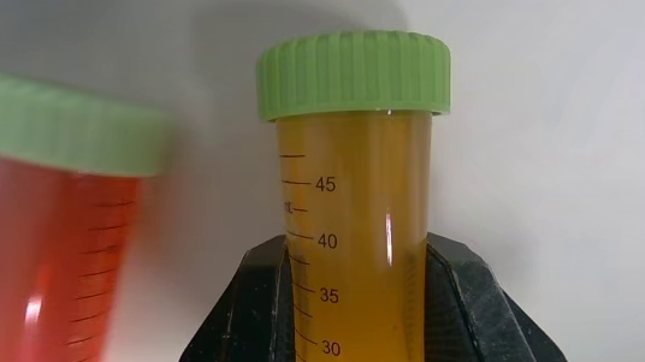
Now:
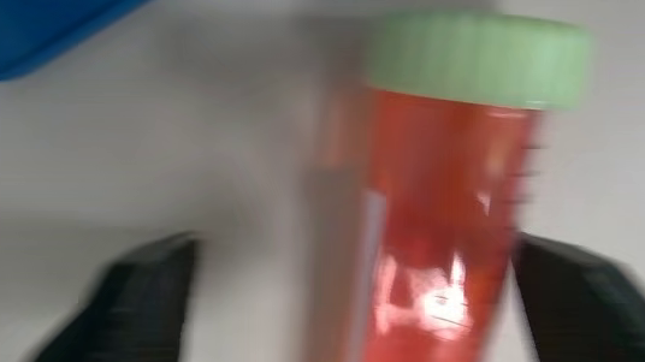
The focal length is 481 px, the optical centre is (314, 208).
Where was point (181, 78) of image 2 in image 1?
out of view
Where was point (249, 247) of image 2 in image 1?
out of view
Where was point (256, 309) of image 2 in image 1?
out of view
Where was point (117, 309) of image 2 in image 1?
on the gripper
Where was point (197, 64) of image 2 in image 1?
out of view
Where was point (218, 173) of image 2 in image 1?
out of view
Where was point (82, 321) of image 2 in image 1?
on the gripper
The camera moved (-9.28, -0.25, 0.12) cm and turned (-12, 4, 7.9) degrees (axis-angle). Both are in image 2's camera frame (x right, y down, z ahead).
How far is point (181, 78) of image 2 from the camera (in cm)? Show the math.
Match in image 1: out of view, so can't triangulate
Depth ~ 9.4 cm
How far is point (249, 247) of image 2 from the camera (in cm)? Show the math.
Match in image 1: out of view, so can't triangulate
Depth ~ 10.8 cm
